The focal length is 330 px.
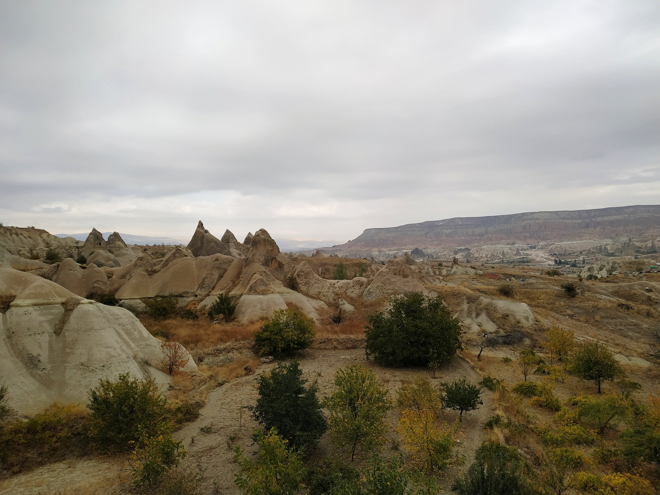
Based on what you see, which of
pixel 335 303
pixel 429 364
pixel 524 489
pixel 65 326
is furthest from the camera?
pixel 335 303

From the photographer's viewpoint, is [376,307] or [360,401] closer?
[360,401]

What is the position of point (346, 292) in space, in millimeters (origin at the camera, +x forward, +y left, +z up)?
(43188, -2136, -5847)

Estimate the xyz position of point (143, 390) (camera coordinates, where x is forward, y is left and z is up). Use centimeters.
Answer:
(1162, 655, -503)

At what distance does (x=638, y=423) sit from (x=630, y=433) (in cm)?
142

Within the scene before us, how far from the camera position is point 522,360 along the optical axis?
2094 cm

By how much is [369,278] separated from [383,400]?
132 ft

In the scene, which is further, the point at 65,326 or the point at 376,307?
the point at 376,307

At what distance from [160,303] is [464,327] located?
3044cm

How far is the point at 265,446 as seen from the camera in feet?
27.8

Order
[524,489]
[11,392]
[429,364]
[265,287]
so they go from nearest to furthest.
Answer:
[524,489] < [11,392] < [429,364] < [265,287]

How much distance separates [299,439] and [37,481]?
7327 mm

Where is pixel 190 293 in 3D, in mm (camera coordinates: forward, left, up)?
(35969, 15149, -5014)

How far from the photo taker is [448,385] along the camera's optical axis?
14.9 m

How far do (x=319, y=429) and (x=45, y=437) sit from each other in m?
8.79

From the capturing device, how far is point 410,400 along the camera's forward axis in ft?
43.5

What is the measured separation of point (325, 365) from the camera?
21.9m

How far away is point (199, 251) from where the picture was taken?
56.7 metres

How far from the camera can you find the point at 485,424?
533 inches

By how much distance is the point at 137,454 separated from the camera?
31.7 ft

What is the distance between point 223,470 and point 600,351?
2081 cm

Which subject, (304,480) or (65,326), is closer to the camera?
(304,480)

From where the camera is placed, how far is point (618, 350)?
88.1ft
